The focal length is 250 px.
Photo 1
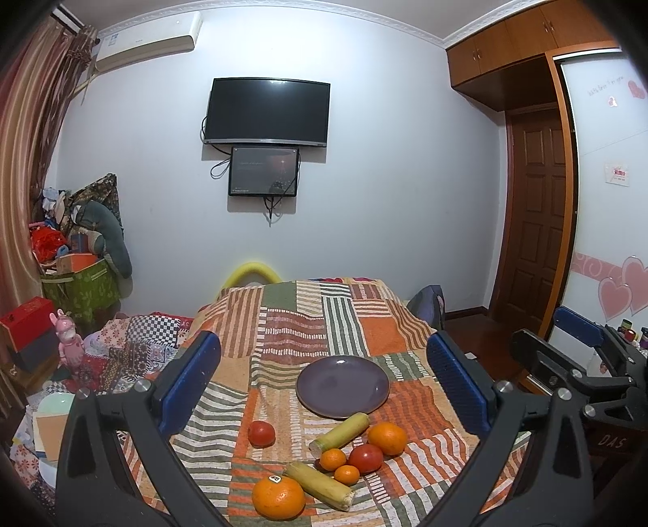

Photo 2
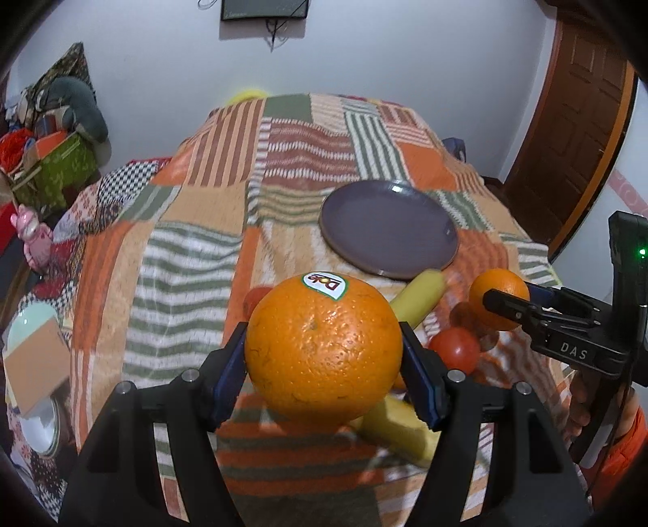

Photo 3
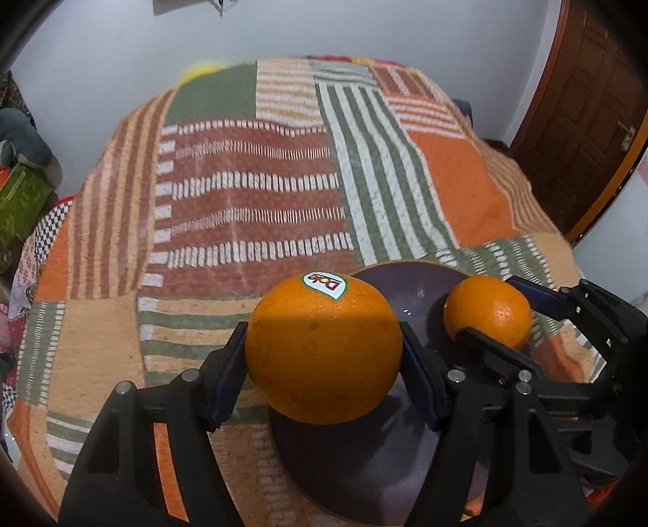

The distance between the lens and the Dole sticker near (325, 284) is 97 mm.
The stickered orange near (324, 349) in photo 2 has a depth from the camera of 80 mm.
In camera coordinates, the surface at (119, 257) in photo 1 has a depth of 1144 mm.
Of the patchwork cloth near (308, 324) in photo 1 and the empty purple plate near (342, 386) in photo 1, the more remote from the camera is the patchwork cloth.
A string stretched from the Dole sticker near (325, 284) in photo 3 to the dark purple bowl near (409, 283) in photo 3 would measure 98 mm.
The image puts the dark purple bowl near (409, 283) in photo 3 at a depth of 173 mm.
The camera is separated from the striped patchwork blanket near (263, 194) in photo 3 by 221 mm.
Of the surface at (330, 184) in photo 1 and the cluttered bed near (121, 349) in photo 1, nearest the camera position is the cluttered bed near (121, 349) in photo 1.
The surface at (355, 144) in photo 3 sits 261 mm from the camera.
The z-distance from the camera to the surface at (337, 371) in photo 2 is 78 mm.
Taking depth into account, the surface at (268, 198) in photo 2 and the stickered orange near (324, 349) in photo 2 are 306 mm apart.
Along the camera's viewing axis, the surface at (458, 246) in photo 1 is 1854 mm out.
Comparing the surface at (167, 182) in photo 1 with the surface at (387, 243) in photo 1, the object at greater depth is the surface at (387, 243) in photo 1.
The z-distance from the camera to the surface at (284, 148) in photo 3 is 247 mm.
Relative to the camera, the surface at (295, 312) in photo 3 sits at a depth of 87 mm.
